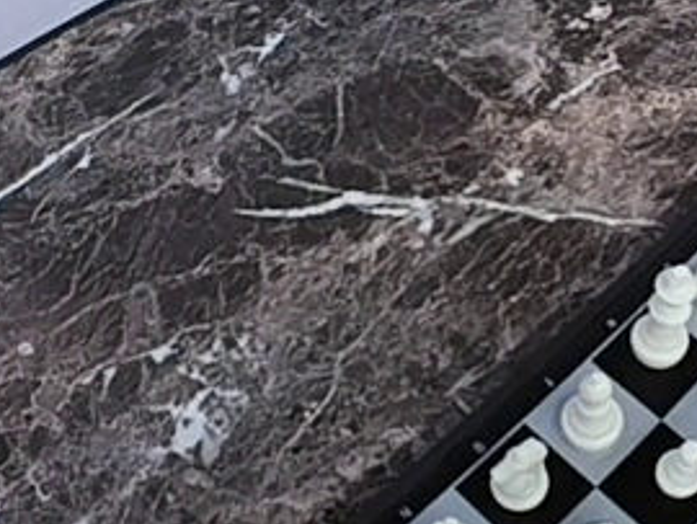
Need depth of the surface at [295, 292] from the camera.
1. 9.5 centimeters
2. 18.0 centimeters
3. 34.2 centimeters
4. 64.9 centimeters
3
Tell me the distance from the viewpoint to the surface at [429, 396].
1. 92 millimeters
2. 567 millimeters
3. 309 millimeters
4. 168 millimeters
3
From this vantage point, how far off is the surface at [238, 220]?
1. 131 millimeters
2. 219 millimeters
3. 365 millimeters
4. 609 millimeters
3
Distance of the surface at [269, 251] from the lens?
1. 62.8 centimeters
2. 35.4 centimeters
2
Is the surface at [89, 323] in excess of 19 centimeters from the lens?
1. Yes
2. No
1
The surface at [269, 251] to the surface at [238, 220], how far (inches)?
0.8 inches
